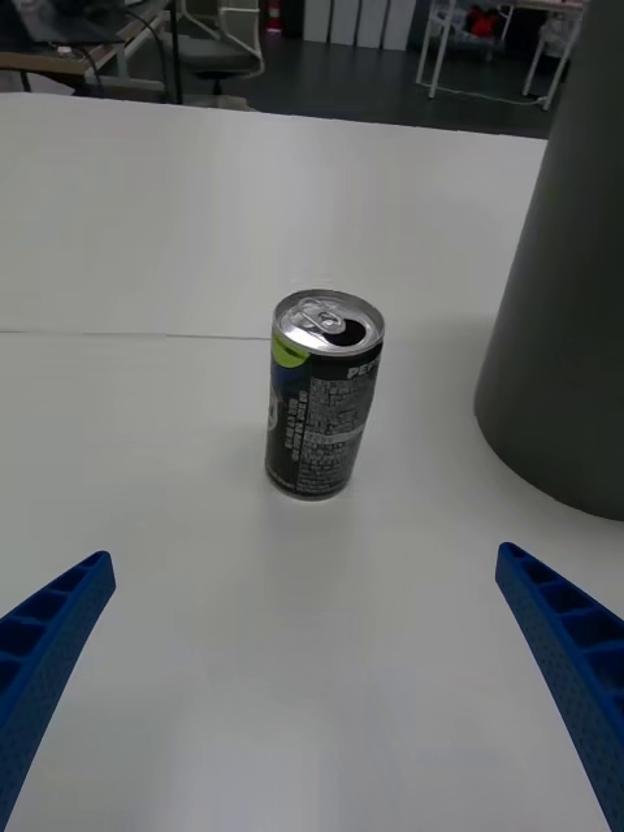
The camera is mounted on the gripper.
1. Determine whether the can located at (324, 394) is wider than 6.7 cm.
No
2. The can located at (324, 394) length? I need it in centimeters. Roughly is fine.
11 cm
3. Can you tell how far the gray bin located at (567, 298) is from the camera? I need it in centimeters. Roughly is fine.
25 cm
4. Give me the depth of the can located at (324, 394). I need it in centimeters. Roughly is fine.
23 cm
